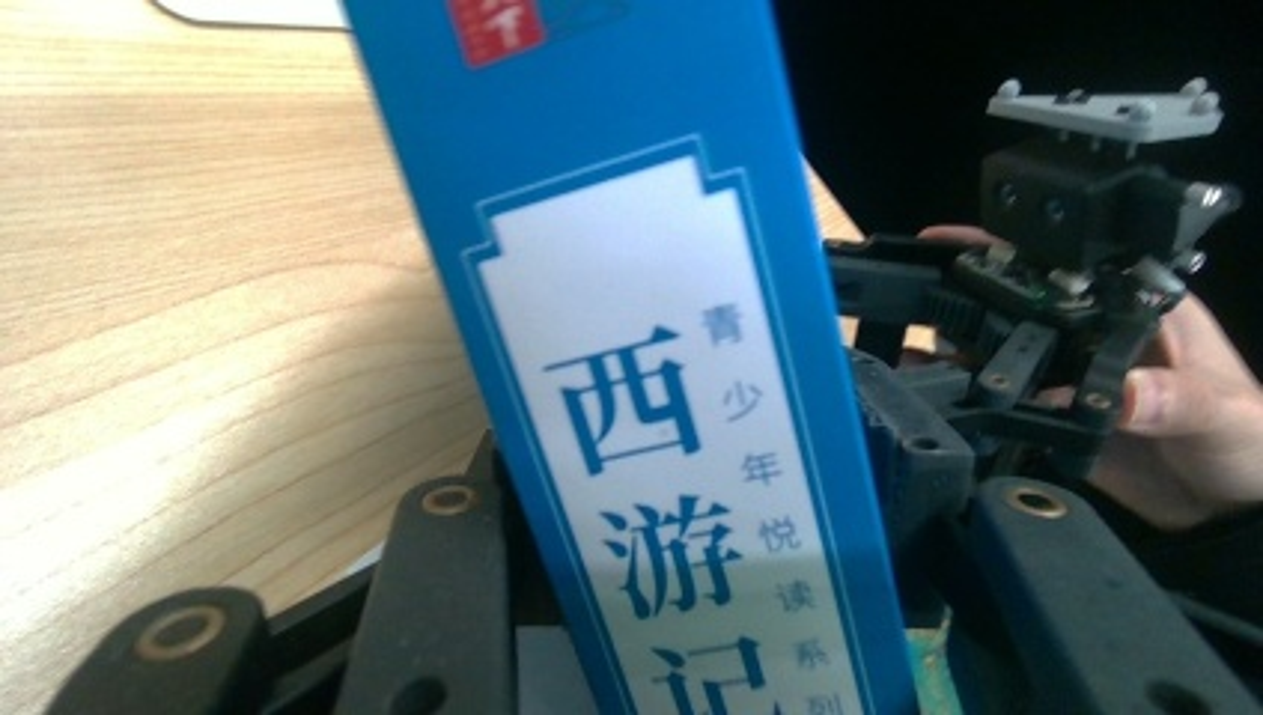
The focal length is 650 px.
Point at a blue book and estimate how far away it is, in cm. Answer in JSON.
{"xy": [591, 117], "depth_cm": 5.5}
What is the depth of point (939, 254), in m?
0.242
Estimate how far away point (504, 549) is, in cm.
6.6
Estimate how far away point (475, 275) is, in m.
0.061
